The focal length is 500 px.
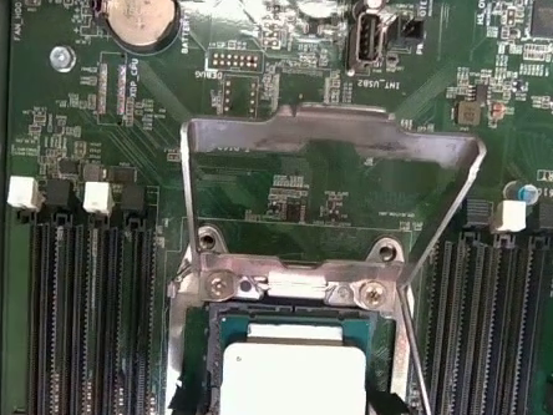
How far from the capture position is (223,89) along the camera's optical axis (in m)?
0.151

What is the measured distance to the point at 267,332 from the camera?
0.488 feet

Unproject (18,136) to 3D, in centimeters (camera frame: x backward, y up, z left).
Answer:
(-14.8, 2.2, 7.9)

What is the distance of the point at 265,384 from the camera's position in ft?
0.481

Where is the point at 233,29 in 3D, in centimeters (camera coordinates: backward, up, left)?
(-15.0, 5.4, 1.3)

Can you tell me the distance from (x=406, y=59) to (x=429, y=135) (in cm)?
6.2

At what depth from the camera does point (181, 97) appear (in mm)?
150

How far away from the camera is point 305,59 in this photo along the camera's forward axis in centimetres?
15.2

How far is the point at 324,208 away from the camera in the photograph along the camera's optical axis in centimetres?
15.4

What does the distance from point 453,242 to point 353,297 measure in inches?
1.40

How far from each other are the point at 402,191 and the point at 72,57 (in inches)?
4.28

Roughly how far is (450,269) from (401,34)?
73 millimetres

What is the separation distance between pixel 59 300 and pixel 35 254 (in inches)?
0.63

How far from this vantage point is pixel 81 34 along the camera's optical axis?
0.147 metres

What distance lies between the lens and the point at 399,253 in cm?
15.6

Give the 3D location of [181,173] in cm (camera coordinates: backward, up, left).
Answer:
(-15.1, 1.0, 2.9)

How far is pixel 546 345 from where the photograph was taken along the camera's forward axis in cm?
15.2
